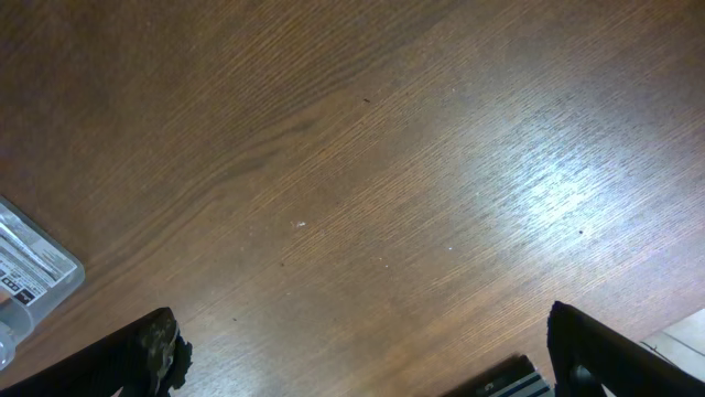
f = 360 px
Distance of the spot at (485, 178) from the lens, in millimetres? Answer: 299 mm.
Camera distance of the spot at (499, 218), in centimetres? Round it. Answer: 31 cm.
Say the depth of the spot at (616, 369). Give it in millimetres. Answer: 65 mm.
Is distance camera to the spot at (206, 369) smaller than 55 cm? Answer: Yes.
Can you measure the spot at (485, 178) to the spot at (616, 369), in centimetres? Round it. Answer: 25 cm.
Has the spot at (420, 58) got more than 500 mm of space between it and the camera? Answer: No.
